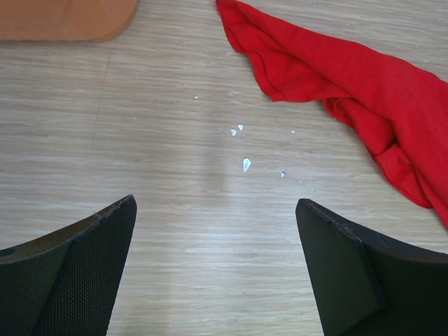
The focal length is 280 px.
| tool tip to the red cloth @ x=394, y=101 along axis | 17.4 centimetres |
| the red cloth @ x=394, y=101 side relative to gripper (left/right) | Right |
| TCP lateral offset to the small white scrap @ x=246, y=162 | 3.1 centimetres right |
